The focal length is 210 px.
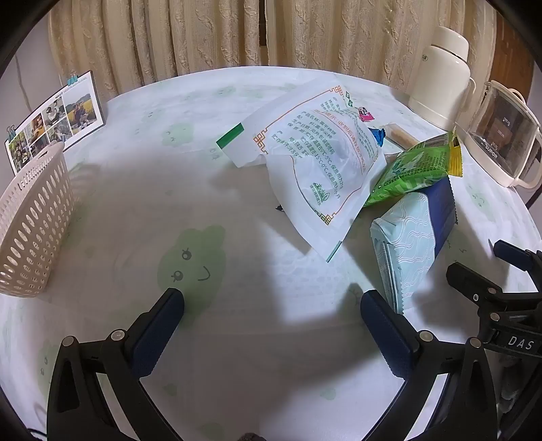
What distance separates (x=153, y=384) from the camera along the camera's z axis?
8.4cm

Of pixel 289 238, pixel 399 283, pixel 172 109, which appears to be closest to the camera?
pixel 399 283

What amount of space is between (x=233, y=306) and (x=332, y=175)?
0.322 feet

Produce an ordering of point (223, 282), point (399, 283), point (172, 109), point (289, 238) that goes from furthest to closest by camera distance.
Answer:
point (172, 109), point (289, 238), point (223, 282), point (399, 283)

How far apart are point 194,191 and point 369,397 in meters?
0.205

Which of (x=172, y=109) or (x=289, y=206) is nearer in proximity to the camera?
(x=289, y=206)

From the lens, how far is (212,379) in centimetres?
9.2

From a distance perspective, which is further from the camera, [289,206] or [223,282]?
[223,282]

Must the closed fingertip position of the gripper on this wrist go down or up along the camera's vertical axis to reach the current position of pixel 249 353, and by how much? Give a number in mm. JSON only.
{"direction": "down", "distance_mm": 35}

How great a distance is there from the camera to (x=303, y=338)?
4.27 inches

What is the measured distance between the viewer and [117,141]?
0.237 m

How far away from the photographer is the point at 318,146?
11.2 cm

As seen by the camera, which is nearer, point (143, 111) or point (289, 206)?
point (289, 206)

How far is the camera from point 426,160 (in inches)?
4.17

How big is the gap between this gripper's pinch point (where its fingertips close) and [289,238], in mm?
36

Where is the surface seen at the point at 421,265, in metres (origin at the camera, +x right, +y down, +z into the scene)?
(0.097, 0.023, 0.108)

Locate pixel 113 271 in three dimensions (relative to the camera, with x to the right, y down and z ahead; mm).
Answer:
(-124, 33, 126)

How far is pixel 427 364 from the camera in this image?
4.5cm

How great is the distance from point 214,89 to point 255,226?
1.121ft

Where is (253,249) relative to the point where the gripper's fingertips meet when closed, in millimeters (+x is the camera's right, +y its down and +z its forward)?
(-12, -21, 12)

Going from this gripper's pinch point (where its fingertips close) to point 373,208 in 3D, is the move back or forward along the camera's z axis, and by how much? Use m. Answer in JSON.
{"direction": "forward", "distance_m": 0.029}

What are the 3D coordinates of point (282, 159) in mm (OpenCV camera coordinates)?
(6, -36, 103)

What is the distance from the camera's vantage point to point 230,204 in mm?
166

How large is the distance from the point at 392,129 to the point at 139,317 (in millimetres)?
318

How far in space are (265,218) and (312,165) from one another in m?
0.061

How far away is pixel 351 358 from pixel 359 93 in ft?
1.540

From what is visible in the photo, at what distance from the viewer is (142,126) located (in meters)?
0.257
